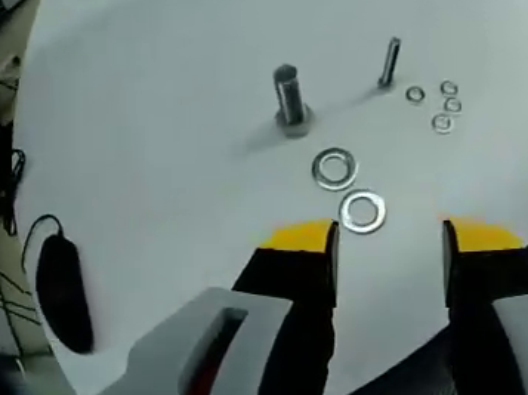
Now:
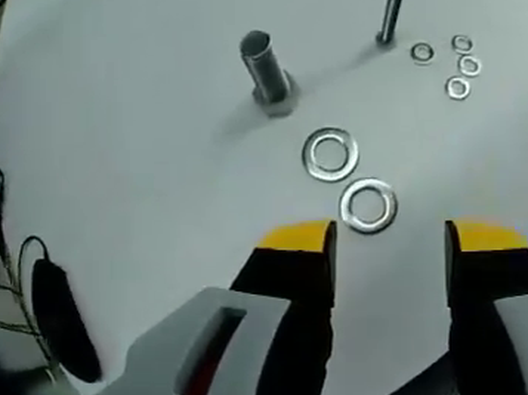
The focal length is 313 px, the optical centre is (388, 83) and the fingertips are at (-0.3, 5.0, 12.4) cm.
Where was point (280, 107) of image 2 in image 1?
[297, 129]
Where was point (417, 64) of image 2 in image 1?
[411, 103]
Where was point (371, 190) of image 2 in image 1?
[365, 199]
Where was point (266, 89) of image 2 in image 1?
[289, 112]
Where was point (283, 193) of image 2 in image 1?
[291, 199]
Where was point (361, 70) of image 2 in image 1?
[365, 105]
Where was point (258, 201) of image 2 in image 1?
[271, 203]
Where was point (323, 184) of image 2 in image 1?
[327, 192]
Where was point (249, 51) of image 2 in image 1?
[280, 78]
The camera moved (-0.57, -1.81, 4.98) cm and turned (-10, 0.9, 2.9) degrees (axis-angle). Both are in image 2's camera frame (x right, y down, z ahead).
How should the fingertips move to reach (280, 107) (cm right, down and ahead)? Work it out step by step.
Match in image 1: (297, 129)
Lens distortion: small
With the camera's turn undone = (297, 129) rotated by (10, -0.9, -2.9) degrees = (294, 79)
Parallax in y = 79 - 107 = -28 px
Pixels from centre = 79 - 83 = -4 px
Depth = (focal length * move down - pixels from centre * move ahead) / parallax = (313 * (-1.81) - (-4) * 4.98) / (-28) = (-566.53 - (-19.92)) / (-28) = -546.61 / (-28) = 19.5 cm
Right of the camera: about -7.1 cm
Down from the camera: about 1.6 cm
Offset = (right, down, depth) - fingertips = (-7.1, 1.6, 19.5) - (-0.3, 5.0, 12.4) = (-6.8, -3.4, 7.1) cm
Between the fingers? no
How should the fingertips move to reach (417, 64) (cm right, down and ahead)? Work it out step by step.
Match in image 1: (411, 103)
Lens distortion: small
With the camera's turn undone = (411, 103) rotated by (10, -0.9, -2.9) degrees = (406, 47)
Parallax in y = 47 - 64 = -17 px
Pixels from centre = 47 - 83 = -36 px
Depth = (focal length * move down - pixels from centre * move ahead) / parallax = (313 * (-1.81) - (-36) * 4.98) / (-17) = (-566.53 - (-179.28)) / (-17) = -387.25 / (-17) = 22.8 cm
Right of the camera = (x - centre x) * depth / focal length = (417 - 388) * 22.8 / 313 = 2.1 cm
Down from the camera = (y - centre y) * depth / focal length = (64 - 83) * 22.8 / 313 = -1.4 cm
Offset = (right, down, depth) - fingertips = (2.1, -1.4, 22.8) - (-0.3, 5.0, 12.4) = (2.4, -6.4, 10.4) cm
Between the fingers? no
